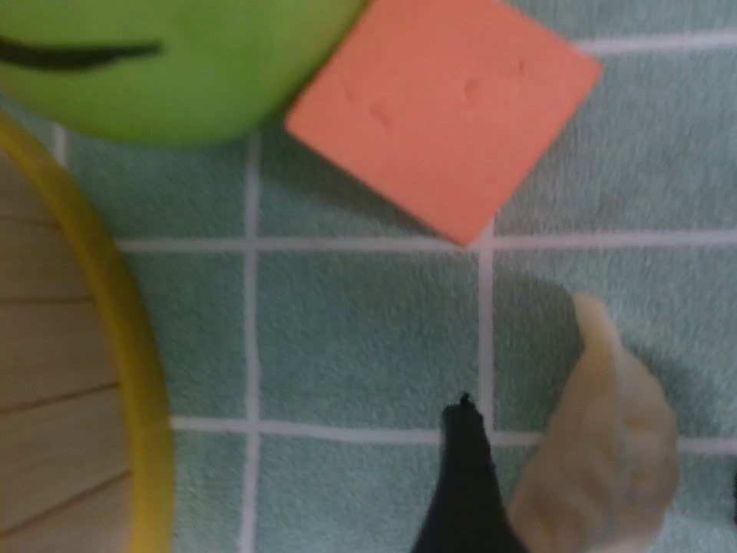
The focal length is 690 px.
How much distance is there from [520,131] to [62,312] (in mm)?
91

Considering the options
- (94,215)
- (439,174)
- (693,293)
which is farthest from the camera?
(94,215)

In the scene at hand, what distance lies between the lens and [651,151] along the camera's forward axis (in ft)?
0.478

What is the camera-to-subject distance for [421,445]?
0.148 m

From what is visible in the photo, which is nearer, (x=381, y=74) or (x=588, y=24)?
(x=381, y=74)

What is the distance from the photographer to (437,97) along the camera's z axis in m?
0.118

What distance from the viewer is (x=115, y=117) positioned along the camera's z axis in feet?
0.376

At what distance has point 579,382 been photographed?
13.7cm

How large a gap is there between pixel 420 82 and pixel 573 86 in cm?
2.5

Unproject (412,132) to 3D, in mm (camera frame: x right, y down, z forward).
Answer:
(7, -24, 119)

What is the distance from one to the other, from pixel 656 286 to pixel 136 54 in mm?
106

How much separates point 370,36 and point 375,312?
0.058 metres

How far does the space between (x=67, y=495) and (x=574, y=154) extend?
0.390ft

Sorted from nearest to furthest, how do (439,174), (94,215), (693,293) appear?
1. (439,174)
2. (693,293)
3. (94,215)

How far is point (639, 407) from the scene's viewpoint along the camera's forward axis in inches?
5.19

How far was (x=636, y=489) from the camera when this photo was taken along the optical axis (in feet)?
0.419

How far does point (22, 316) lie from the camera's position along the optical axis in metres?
0.122

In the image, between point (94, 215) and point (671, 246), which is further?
point (94, 215)

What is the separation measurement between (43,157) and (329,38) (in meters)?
0.083

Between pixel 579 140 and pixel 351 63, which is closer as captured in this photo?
pixel 351 63

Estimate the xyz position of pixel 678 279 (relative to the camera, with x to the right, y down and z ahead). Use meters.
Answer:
(0.062, 0.001, 0.142)

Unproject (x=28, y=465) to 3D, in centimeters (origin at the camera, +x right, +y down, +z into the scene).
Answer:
(-5.5, 3.1, 11.1)

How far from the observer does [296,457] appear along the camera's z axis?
15.3 cm
